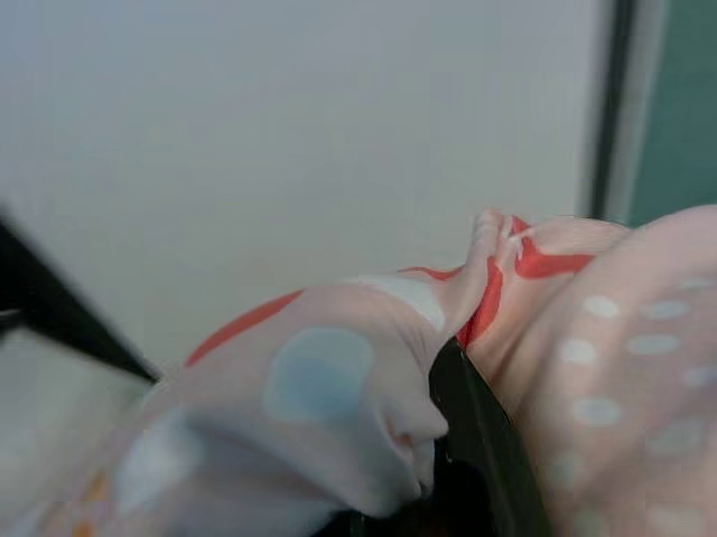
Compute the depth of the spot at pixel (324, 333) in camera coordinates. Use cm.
7.1 centimetres

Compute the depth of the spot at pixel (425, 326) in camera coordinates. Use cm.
8.3 centimetres

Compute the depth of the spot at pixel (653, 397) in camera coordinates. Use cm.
7.3 centimetres

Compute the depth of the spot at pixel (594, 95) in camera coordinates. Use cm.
66.3 centimetres

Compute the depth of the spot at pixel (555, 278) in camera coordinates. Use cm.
10.5 centimetres

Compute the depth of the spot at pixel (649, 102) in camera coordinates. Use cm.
70.5 centimetres

